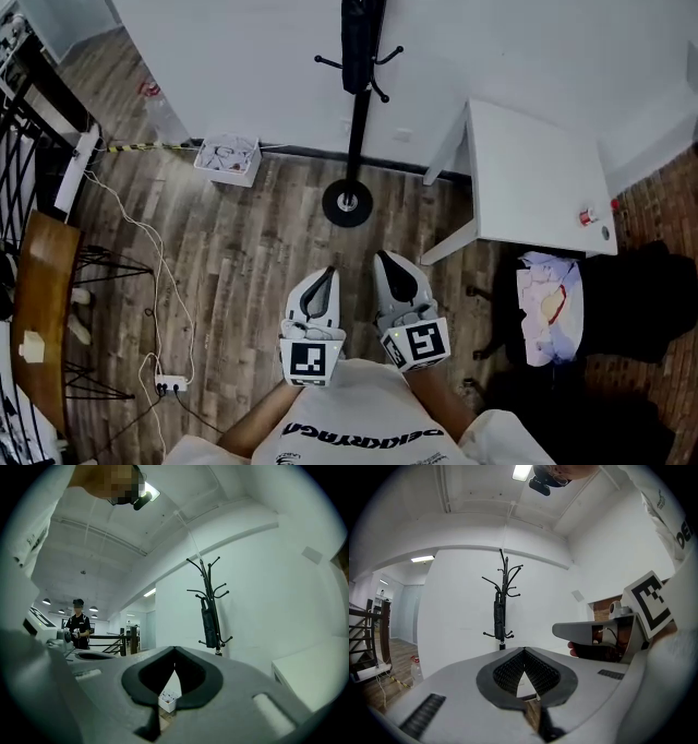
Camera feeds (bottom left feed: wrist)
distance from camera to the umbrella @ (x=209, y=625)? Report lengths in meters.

0.515

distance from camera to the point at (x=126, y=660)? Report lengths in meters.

0.068

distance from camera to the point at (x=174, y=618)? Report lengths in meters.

1.244

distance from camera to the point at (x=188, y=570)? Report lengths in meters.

1.281

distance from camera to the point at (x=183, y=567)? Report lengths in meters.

1.386

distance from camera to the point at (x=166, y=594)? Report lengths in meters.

1.508

